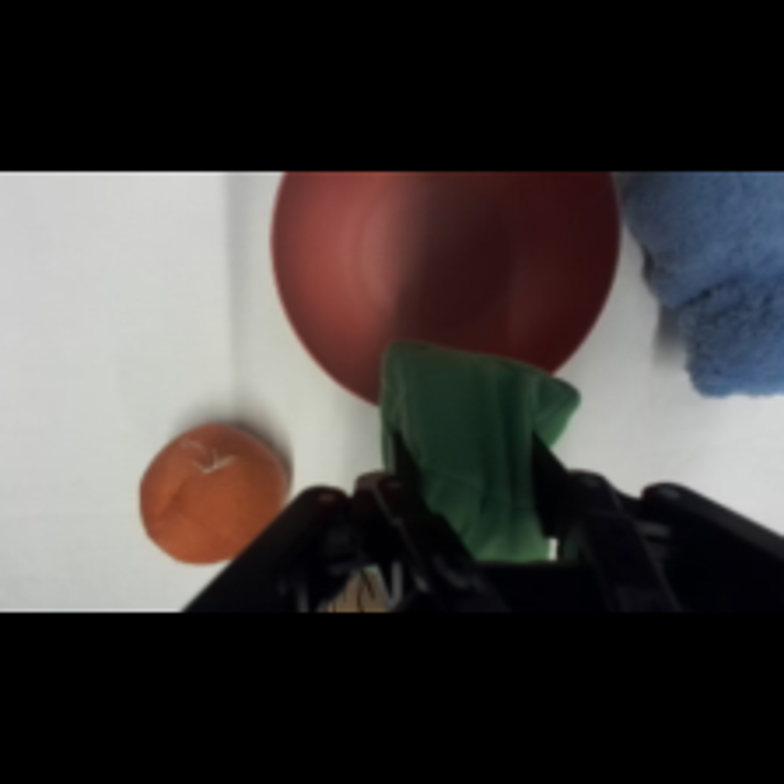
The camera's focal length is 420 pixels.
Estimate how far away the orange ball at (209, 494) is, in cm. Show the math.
Real size ≈ 8.8 cm
Edges: (160, 545), (261, 443)
Size in pixels = √((261 − 160)² + (545 − 443)²) = 144 px
Depth = focal length × real size / size in pixels = 420 × 8.8 / 144 = 25.7 cm
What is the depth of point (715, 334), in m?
0.22
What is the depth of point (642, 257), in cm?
26.5
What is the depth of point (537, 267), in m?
0.26
